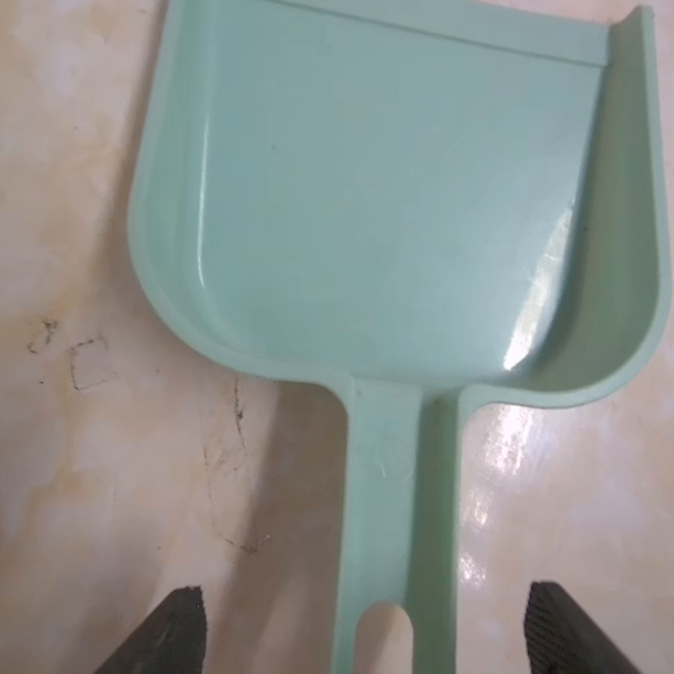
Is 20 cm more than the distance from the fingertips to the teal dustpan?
Yes

